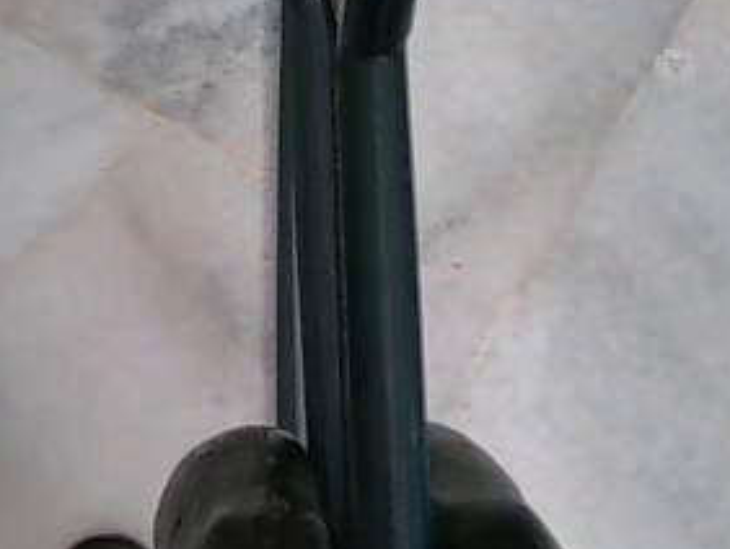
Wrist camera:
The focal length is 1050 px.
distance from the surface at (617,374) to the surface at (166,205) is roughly 28.6 centimeters
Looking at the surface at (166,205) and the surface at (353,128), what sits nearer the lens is the surface at (353,128).
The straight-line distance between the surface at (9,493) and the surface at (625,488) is 36.6 centimeters.
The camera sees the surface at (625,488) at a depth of 63.8 centimeters.
